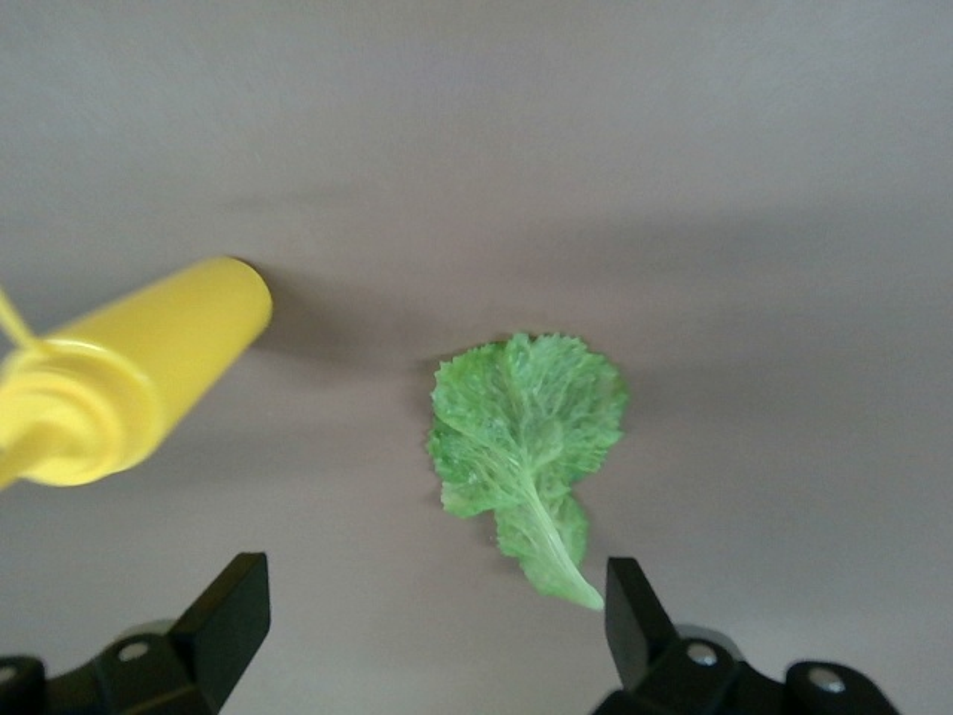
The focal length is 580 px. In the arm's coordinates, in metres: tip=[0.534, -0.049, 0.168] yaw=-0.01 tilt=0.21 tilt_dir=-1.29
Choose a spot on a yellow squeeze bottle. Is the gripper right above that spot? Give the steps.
Yellow squeeze bottle: at (94, 393)
Where the gripper would land: (438, 382)
Offset right in the image ≈ -0.097 m
Offset up in the image ≈ 0.049 m
Image right, in the arm's axes = (cos(yaw), sin(yaw)) = (cos(-0.01), sin(-0.01)) = (1.000, -0.010)
Image up, in the arm's axes = (-sin(yaw), cos(yaw)) = (0.010, 1.000)
Move = offset right · image right + offset up · image up = -0.097 · (1.000, -0.010) + 0.049 · (0.010, 1.000) = (-0.097, 0.050) m
Goal = tip + move = (0.534, -0.049) + (-0.097, 0.050) = (0.437, 0.001) m
Distance to move = √((-0.097)² + 0.050²) = 0.109 m
Lined up (within 0.02 m)? 0.109 ≥ 0.02, so no
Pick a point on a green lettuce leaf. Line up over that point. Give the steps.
Green lettuce leaf: at (527, 408)
Where the gripper would land: (438, 382)
Offset right in the image ≈ 0.047 m
Offset up in the image ≈ -0.017 m
Image right, in the arm's axes = (cos(yaw), sin(yaw)) = (cos(-0.01), sin(-0.01)) = (1.000, -0.010)
Image up, in the arm's axes = (-sin(yaw), cos(yaw)) = (0.010, 1.000)
Move = offset right · image right + offset up · image up = 0.047 · (1.000, -0.010) + (-0.017) · (0.010, 1.000) = (0.047, -0.017) m
Goal = tip + move = (0.534, -0.049) + (0.047, -0.017) = (0.581, -0.066) m
Distance to move = √(0.047² + (-0.017)²) = 0.050 m
Lined up to begin with (within 0.02 m)? 0.050 ≥ 0.02, so no
